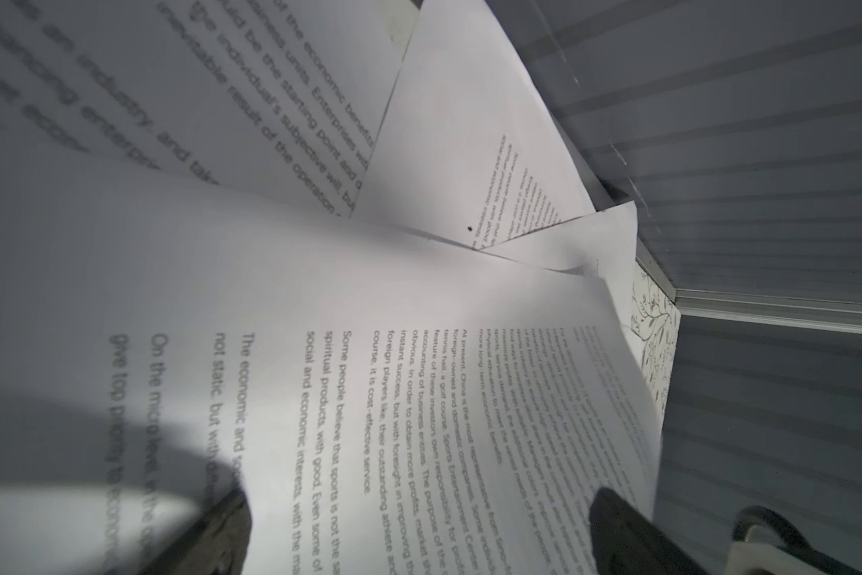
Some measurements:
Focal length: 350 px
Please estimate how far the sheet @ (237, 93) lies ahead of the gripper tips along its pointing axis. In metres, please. 0.034 m
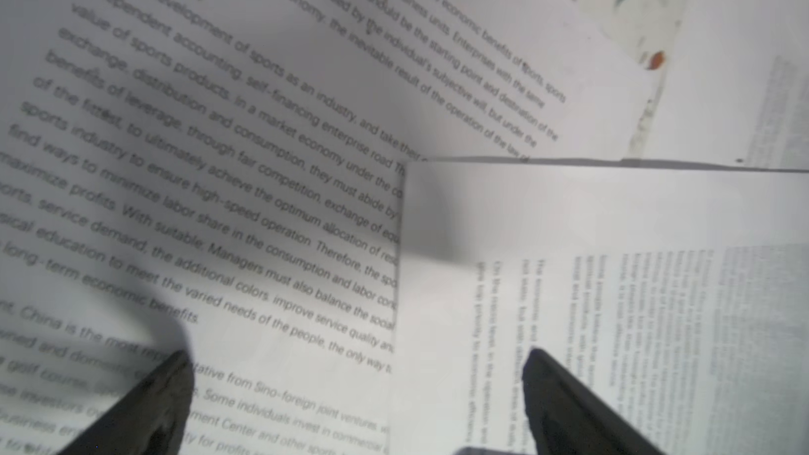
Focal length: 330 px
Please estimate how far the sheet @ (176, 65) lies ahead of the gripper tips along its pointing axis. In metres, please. 0.030 m
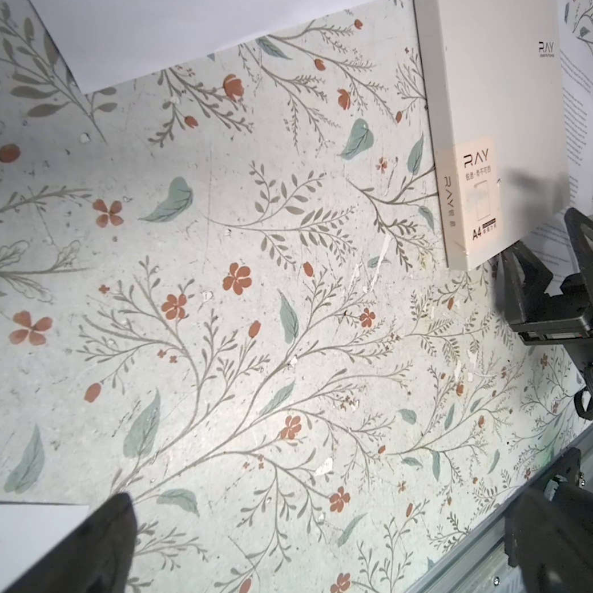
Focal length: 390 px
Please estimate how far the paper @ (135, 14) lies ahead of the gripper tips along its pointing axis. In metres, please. 0.143 m
